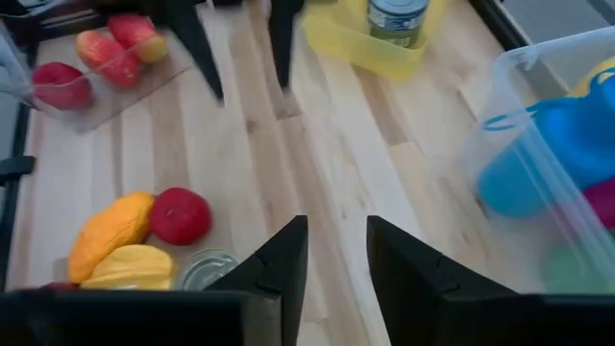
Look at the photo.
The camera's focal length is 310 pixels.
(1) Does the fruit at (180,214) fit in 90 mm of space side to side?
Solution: Yes.
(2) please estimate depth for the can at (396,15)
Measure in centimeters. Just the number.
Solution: 42.9
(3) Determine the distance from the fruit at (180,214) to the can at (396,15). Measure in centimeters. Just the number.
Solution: 38.1
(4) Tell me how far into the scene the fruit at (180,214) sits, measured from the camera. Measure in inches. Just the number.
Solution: 13.3
